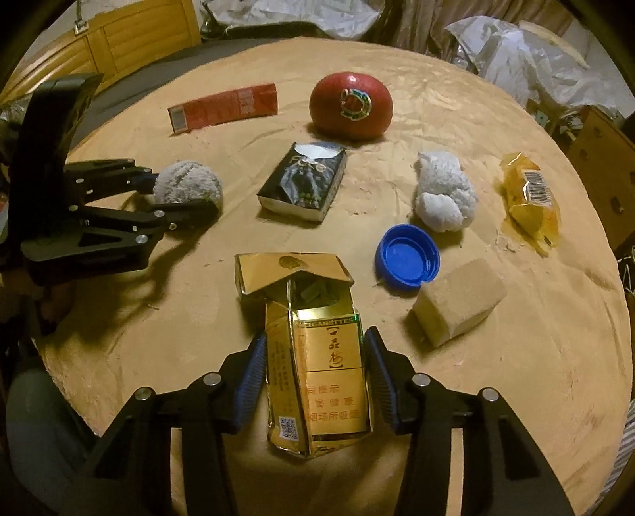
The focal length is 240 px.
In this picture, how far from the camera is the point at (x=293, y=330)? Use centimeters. 10.2cm.
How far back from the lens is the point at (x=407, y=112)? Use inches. 11.1in.
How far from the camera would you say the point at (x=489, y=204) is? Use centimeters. 18.6cm.
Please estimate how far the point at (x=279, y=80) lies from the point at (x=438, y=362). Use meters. 0.485m.
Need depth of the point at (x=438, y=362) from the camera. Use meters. 0.119m.
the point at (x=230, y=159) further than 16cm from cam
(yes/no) Yes.
